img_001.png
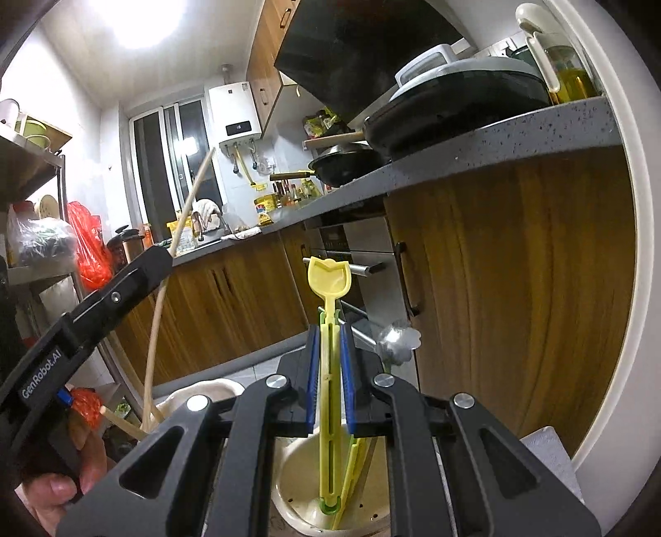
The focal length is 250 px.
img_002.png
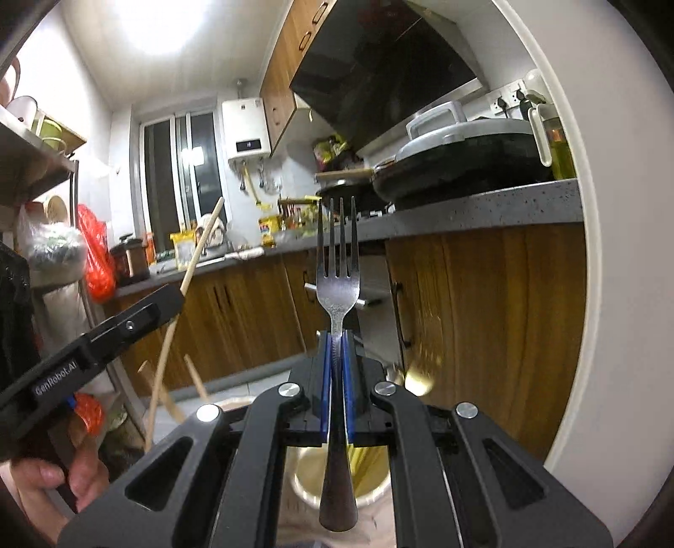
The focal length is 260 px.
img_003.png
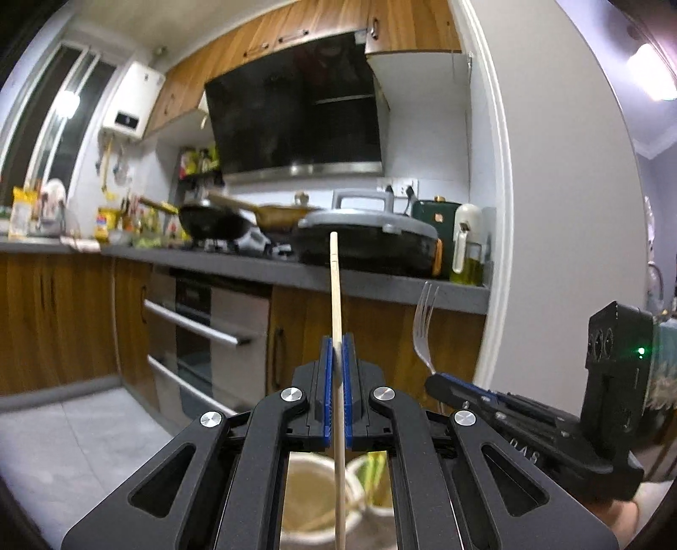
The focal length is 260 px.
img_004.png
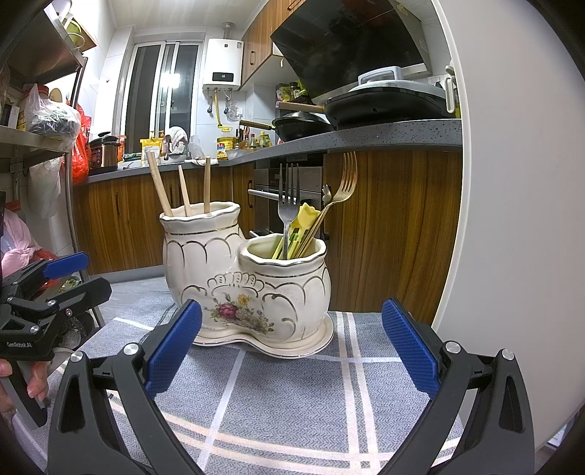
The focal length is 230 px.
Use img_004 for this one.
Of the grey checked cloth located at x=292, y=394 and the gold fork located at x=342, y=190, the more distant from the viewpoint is the gold fork.
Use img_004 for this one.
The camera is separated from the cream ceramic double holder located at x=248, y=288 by 0.6 ft.
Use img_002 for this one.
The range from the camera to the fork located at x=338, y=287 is 0.5 ft.
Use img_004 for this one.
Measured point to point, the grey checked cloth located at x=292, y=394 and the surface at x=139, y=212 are 5.0 ft apart.
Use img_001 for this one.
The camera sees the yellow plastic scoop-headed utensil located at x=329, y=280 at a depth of 0.5 ft.
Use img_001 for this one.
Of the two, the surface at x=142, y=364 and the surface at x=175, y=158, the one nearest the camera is the surface at x=142, y=364.
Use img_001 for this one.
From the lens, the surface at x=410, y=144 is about 1.1 ft away.
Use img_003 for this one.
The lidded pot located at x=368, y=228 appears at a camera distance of 1.5 ft.
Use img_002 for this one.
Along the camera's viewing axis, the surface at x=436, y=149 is 1.0 ft out.
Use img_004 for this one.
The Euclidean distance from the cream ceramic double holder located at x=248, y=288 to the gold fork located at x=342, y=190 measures 0.5 ft.
